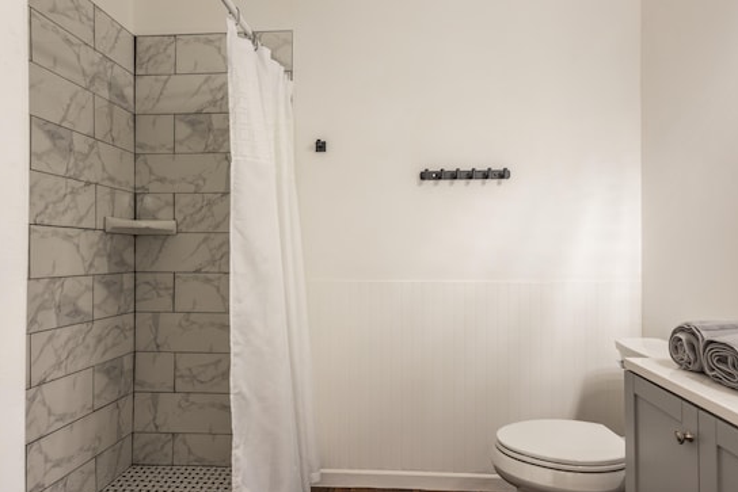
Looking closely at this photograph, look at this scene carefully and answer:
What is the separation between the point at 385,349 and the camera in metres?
2.25

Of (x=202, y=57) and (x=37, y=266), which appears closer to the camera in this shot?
(x=37, y=266)

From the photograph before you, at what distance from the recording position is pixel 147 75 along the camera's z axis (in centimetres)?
242

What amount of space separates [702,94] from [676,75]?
203mm

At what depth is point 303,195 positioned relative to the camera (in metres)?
2.30

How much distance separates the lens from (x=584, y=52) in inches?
87.1

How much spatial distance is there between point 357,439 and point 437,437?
14.6 inches

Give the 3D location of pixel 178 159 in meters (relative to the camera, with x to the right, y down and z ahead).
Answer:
(-0.93, -0.42, 2.39)

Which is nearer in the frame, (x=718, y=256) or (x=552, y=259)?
(x=718, y=256)

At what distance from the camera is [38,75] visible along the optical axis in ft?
5.91

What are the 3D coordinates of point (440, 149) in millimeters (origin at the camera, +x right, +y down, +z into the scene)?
(331, -445, 2259)

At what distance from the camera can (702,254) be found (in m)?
1.77

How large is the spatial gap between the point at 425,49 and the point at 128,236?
1.66 metres

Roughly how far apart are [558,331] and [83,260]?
2.07 m

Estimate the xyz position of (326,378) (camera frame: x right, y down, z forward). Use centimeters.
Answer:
(-20, 62, 227)

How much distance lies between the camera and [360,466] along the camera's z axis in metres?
2.24

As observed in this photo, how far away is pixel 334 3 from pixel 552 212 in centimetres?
141

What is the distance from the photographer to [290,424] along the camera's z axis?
6.06ft

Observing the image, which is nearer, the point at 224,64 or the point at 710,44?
the point at 710,44

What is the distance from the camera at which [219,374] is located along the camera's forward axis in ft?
7.72

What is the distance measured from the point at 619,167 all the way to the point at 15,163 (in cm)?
229
